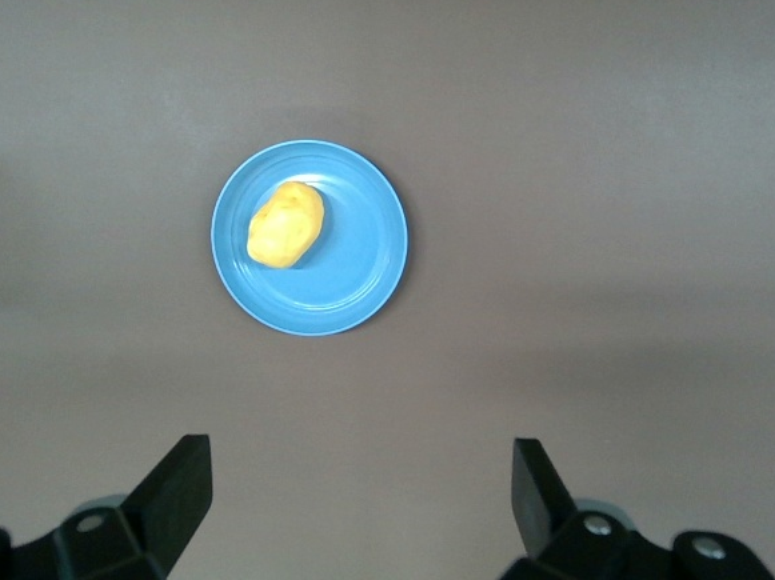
<question>If a gripper carried one of them right in front of its camera, which would leave less of the scene visible, the potato or the plate at (348, 274)?</question>
<answer>the plate</answer>
<question>If a label said the potato is shorter than the plate at (348, 274), would the label be inaccurate?</question>
<answer>no</answer>
